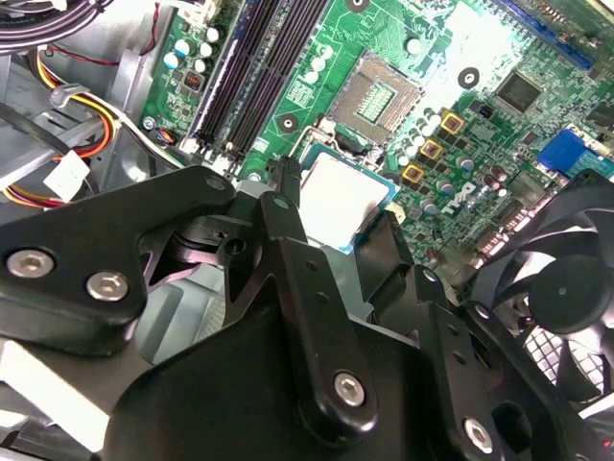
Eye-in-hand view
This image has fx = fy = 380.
Pick the farther one: the surface at [612, 164] or the surface at [236, 205].
the surface at [612, 164]
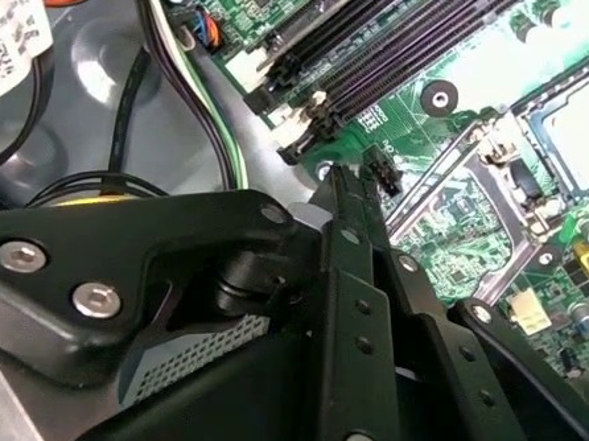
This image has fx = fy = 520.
Pick the farther one: the surface at [289, 200] or the surface at [197, 388].
the surface at [289, 200]
